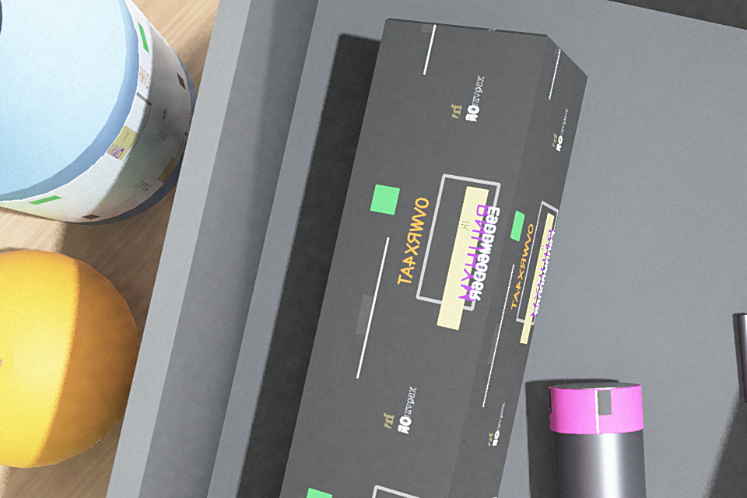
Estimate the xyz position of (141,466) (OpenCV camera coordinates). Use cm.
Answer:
(-4.7, 4.4, 24.1)

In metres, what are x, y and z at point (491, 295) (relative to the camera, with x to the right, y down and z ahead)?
(0.030, 0.012, 0.303)

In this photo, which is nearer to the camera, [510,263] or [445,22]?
[510,263]

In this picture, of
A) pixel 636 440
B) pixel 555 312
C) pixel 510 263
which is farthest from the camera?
pixel 555 312

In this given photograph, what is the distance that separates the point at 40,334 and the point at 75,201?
0.118ft

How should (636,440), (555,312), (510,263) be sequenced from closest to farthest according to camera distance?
(510,263)
(636,440)
(555,312)

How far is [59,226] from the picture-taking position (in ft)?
1.195

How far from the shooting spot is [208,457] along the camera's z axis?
1.116 feet

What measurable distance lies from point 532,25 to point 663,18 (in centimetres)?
3.9

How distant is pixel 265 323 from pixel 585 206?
10.2 centimetres

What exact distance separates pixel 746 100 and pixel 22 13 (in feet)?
0.711

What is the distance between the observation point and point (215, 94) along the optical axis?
0.244 meters

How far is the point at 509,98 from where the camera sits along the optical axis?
1.011 feet

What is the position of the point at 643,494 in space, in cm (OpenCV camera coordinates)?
(7.5, 6.8, 33.5)

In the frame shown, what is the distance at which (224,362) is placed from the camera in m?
0.329

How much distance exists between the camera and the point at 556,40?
36.1cm

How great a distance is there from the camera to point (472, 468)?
31.4 cm

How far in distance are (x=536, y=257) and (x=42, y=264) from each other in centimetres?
13.3

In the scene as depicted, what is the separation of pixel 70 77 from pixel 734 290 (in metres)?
0.206

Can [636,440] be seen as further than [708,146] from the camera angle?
No

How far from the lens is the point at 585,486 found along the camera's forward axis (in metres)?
0.331

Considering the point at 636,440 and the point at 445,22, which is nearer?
the point at 636,440

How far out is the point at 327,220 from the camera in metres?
0.360
